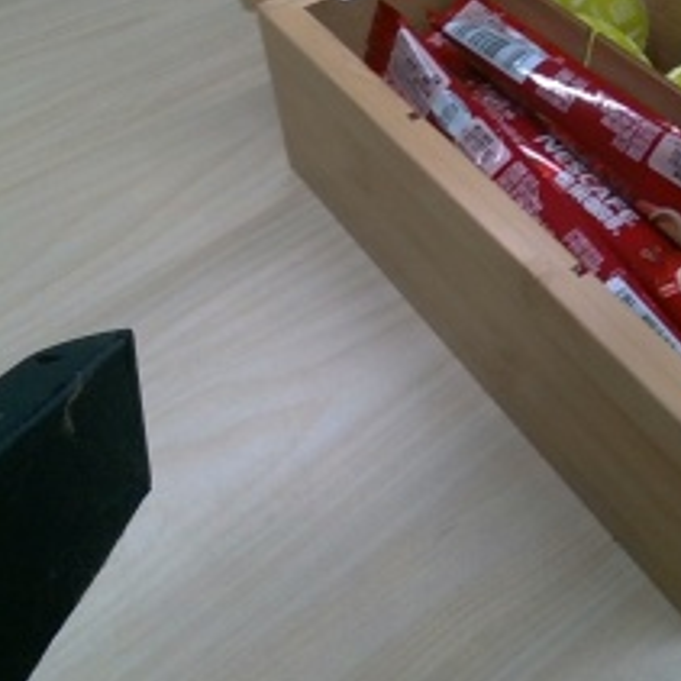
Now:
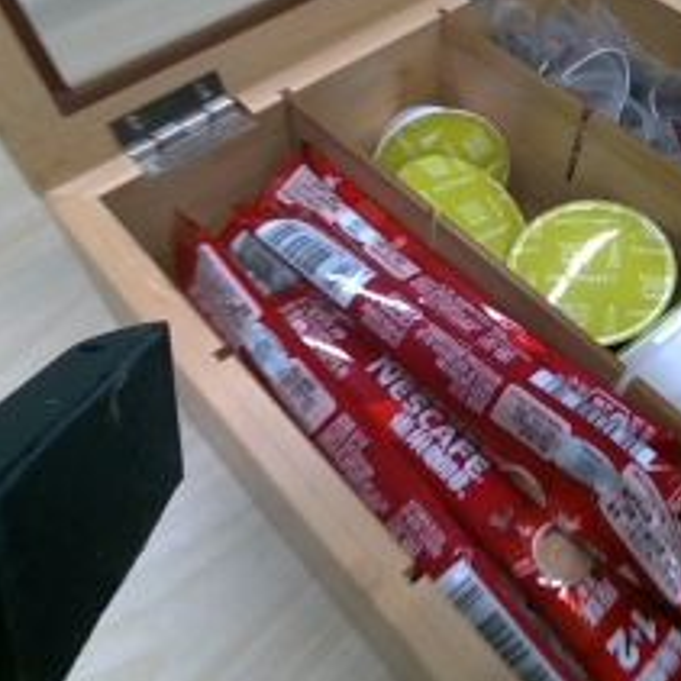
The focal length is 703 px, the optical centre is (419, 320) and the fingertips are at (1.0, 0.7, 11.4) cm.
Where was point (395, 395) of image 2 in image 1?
[559, 160]
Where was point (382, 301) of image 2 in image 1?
[551, 81]
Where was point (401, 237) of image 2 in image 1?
[560, 56]
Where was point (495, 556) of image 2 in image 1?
[644, 281]
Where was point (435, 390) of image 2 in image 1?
[595, 153]
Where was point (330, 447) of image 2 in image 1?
[506, 187]
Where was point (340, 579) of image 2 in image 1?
[515, 271]
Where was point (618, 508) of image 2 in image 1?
out of view
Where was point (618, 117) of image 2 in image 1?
out of view
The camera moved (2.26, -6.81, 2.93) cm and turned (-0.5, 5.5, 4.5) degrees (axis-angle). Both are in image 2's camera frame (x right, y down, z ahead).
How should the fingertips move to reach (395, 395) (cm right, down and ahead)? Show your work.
In image 1: (559, 160)
Lens distortion: small
Without the rotation = (559, 160) rotated by (0.5, -5.5, -4.5) degrees = (477, 148)
Disparity in y = 148 - 395 = -247 px
Pixels from centre = 148 - 320 = -172 px
Depth = (focal length × move down - pixels from centre × move ahead) / disparity = (703 × (-6.81) - (-172) × 2.93) / (-247) = (-4787.43 - (-503.96)) / (-247) = -4283.47 / (-247) = 17.3 cm
Right of the camera = (x - centre x) × depth / focal length = (395 - 419) × 17.3 / 703 = -0.6 cm
Down from the camera = (y - centre y) × depth / focal length = (395 - 320) × 17.3 / 703 = 1.8 cm
Offset = (right, down, depth) - fingertips = (-0.6, 1.8, 17.3) - (1.0, 0.7, 11.4) = (-1.6, 1.1, 5.9) cm
Between the fingers? no
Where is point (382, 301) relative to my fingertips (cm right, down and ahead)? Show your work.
In image 1: (551, 81)
Lens distortion: small
Without the rotation = (551, 81) rotated by (0.5, -5.5, -4.5) degrees = (463, 70)
Disparity in y = 70 - 301 = -231 px
Pixels from centre = 70 - 320 = -250 px
Depth = (focal length × move down - pixels from centre × move ahead) / disparity = (703 × (-6.81) - (-250) × 2.93) / (-231) = (-4787.43 - (-732.5)) / (-231) = -4054.93 / (-231) = 17.6 cm
Right of the camera = (x - centre x) × depth / focal length = (382 - 419) × 17.6 / 703 = -0.9 cm
Down from the camera = (y - centre y) × depth / focal length = (301 - 320) × 17.6 / 703 = -0.5 cm
Offset = (right, down, depth) - fingertips = (-0.9, -0.5, 17.6) - (1.0, 0.7, 11.4) = (-1.9, -1.2, 6.2) cm
Between the fingers? no
